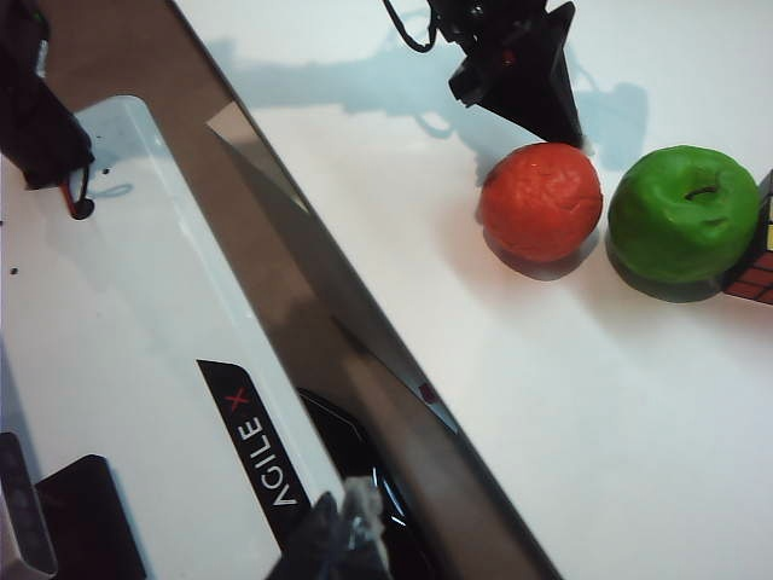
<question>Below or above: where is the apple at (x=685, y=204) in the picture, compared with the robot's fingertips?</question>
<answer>The apple at (x=685, y=204) appears above the robot's fingertips in the picture.</answer>
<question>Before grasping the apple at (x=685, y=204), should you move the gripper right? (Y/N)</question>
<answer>Y</answer>
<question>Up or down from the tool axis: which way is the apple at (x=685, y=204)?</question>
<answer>It's down.</answer>
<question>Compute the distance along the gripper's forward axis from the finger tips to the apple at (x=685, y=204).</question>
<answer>Close to 8.8 inches.</answer>
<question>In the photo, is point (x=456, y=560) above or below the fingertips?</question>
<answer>Point (x=456, y=560) appears below the fingertips in the photo.</answer>
